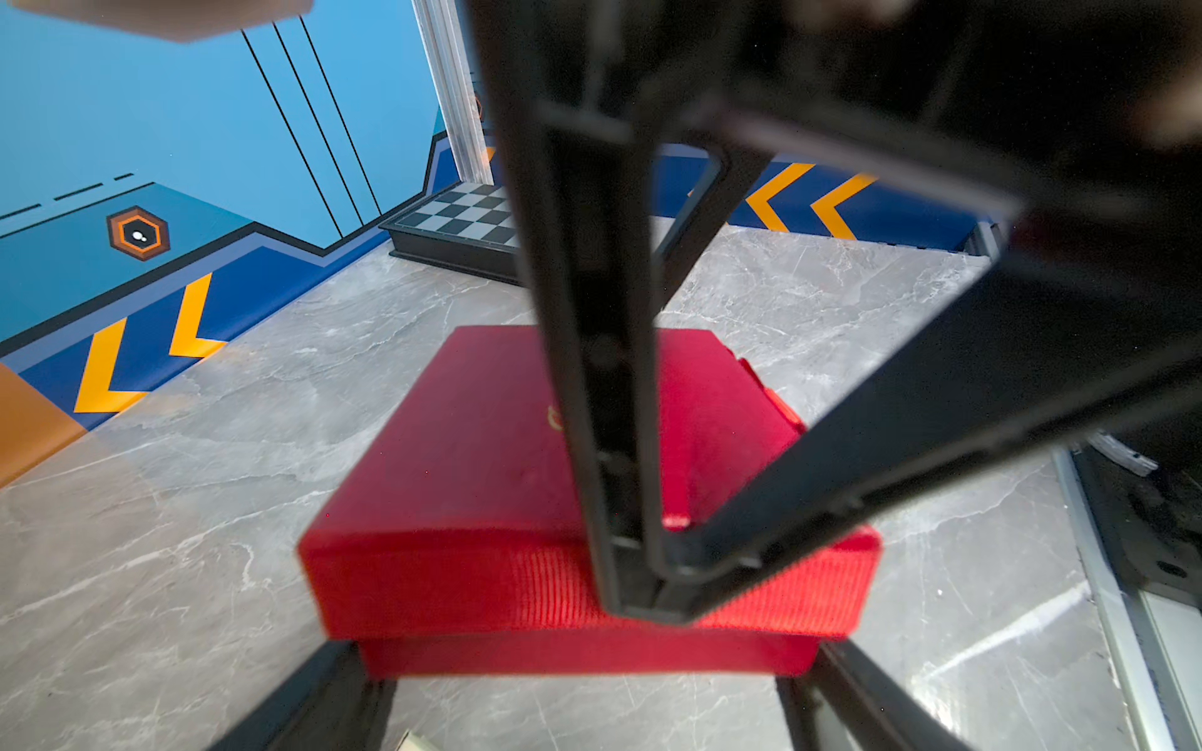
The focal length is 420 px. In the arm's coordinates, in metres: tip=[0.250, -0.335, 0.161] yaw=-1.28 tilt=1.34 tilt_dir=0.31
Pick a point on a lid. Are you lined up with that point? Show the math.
Lid: at (481, 441)
Going straight down, the gripper lands at: (588, 605)
Gap right in the image ≈ -0.016 m
Gap up in the image ≈ 0.011 m
Image right, in the arm's axes = (cos(yaw), sin(yaw)) = (cos(-1.28), sin(-1.28)) = (0.287, -0.958)
Image up, in the arm's axes = (-sin(yaw), cos(yaw)) = (0.958, 0.287)
Move = gap right * image right + gap up * image up = -0.016 * (0.287, -0.958) + 0.011 * (0.958, 0.287) = (0.006, 0.018) m
Goal = tip + move = (0.250, -0.335) + (0.006, 0.018) = (0.256, -0.317) m
Distance to move = sqrt(0.006^2 + 0.018^2) = 0.019 m
Lined up (within 0.02 m)? 0.019 < 0.02, so yes
